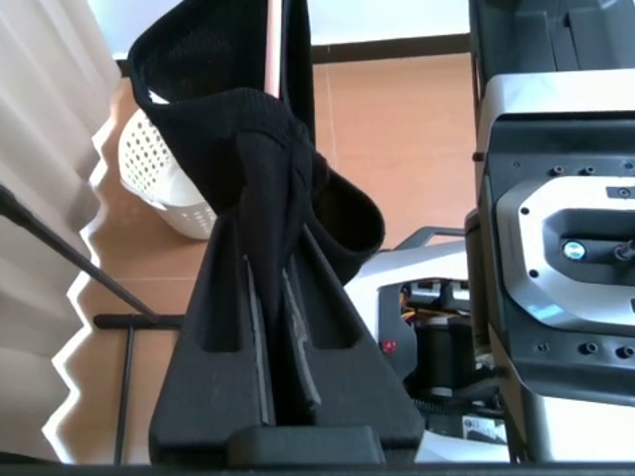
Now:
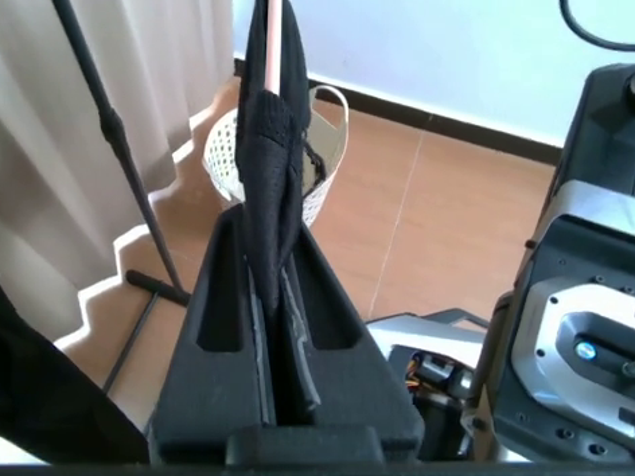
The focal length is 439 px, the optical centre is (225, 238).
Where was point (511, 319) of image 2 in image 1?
[490, 246]
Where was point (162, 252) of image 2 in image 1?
[113, 289]
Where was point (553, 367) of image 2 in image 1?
[551, 283]
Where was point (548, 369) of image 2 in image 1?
[546, 287]
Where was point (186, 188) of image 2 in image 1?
[117, 210]
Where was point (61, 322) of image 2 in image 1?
[46, 401]
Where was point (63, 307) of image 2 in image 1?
[43, 384]
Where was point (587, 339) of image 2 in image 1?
[571, 238]
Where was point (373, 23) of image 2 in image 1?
out of view
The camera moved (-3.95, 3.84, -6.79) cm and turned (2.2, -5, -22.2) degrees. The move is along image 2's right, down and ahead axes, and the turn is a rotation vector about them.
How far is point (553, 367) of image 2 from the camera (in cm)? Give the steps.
In image 1: (551, 283)
Lens distortion: small
Without the rotation = (551, 283) rotated by (-2.2, 5, 22.2) degrees = (568, 441)
Disparity in y = 441 - 367 = 74 px
Pixels from centre = 441 - 238 = 203 px
Depth = (focal length * move down - pixels from centre * move ahead) / disparity = (439 * 3.84 - 203 * (-6.79)) / 74 = (1685.76 - (-1378.37)) / 74 = 3064.13 / 74 = 41.4 cm
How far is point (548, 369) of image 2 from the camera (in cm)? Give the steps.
In image 1: (546, 287)
Lens distortion: small
Without the rotation = (546, 287) rotated by (-2.2, 5, 22.2) degrees = (562, 443)
Disparity in y = 443 - 369 = 74 px
Pixels from centre = 443 - 238 = 205 px
Depth = (focal length * move down - pixels from centre * move ahead) / disparity = (439 * 3.84 - 205 * (-6.79)) / 74 = (1685.76 - (-1391.95)) / 74 = 3077.71 / 74 = 41.6 cm
